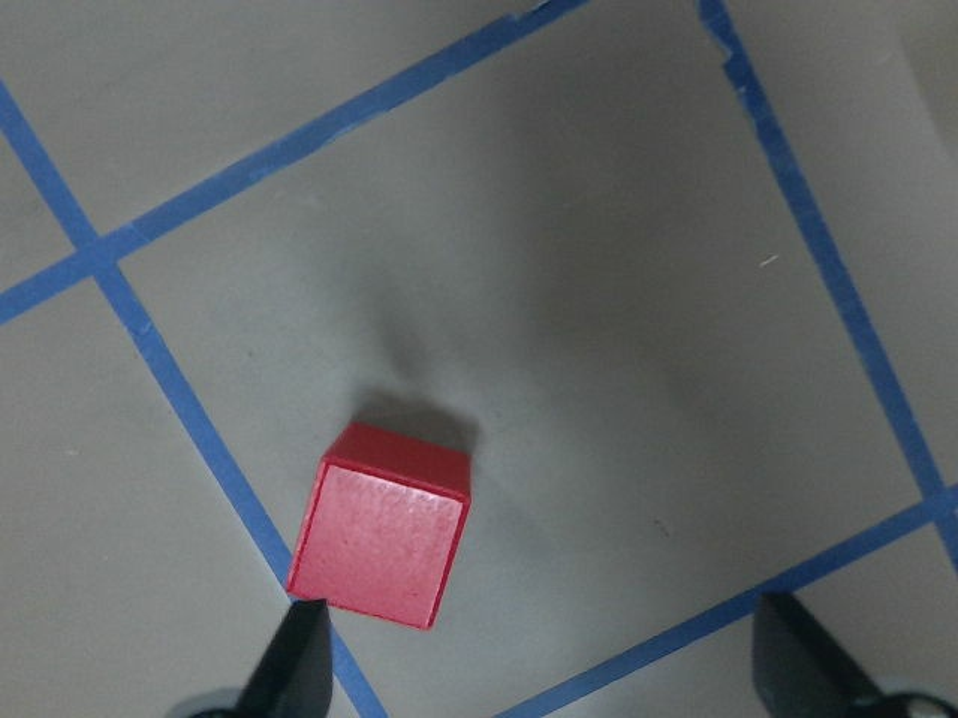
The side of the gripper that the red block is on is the left.
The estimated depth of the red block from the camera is 0.220 m.
